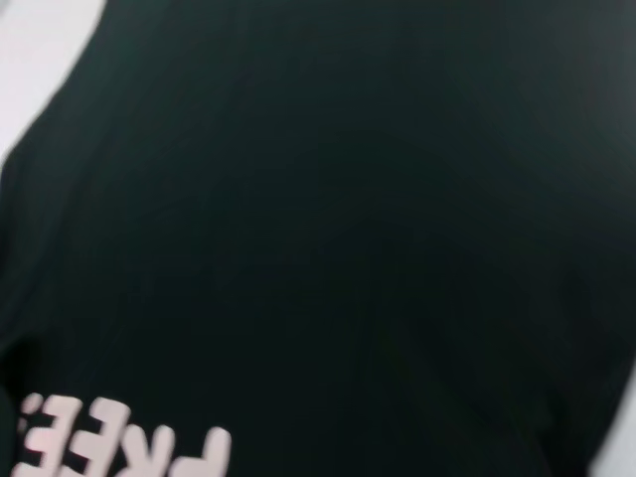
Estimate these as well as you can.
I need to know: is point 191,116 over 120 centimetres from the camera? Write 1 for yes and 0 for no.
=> 0
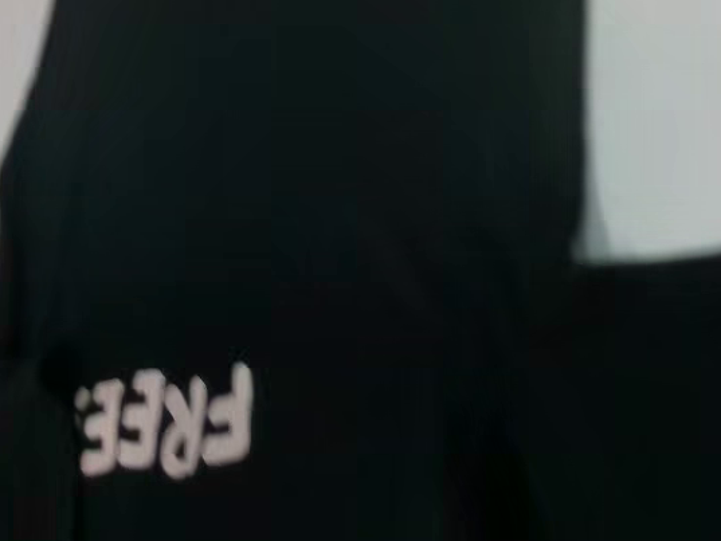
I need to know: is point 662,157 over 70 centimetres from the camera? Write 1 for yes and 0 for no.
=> 0
